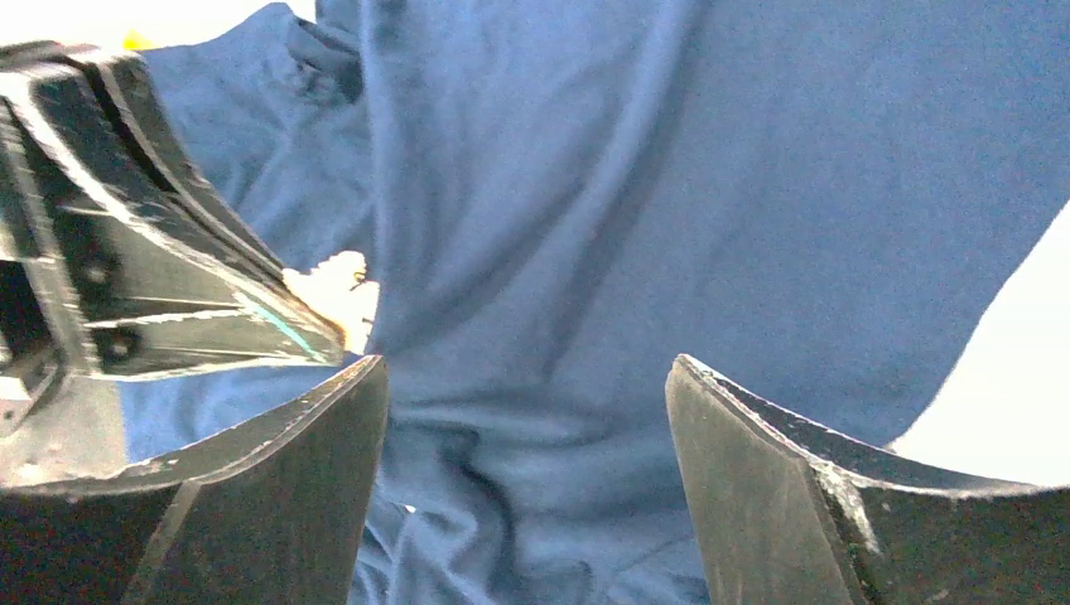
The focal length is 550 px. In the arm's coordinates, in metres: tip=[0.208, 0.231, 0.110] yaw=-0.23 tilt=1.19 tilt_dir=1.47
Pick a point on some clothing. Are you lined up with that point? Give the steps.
Clothing: pixel (741, 183)
Where the gripper would land if lowered straight down: (594, 402)
Offset right in the image ≈ 0.070 m
Offset up in the image ≈ 0.095 m
Image right, in the arm's axes = (cos(yaw), sin(yaw)) = (cos(-0.23), sin(-0.23)) = (0.974, -0.228)
Image up, in the arm's axes = (-sin(yaw), cos(yaw)) = (0.228, 0.974)
Move = offset right × image right + offset up × image up = 0.070 × (0.974, -0.228) + 0.095 × (0.228, 0.974) = (0.090, 0.077) m
Target = tip + move = (0.208, 0.231) + (0.090, 0.077) = (0.298, 0.308) m
Length of the move = √(0.090² + 0.077²) = 0.118 m
Lined up (within 0.02 m)? 0.118 ≥ 0.02, so no
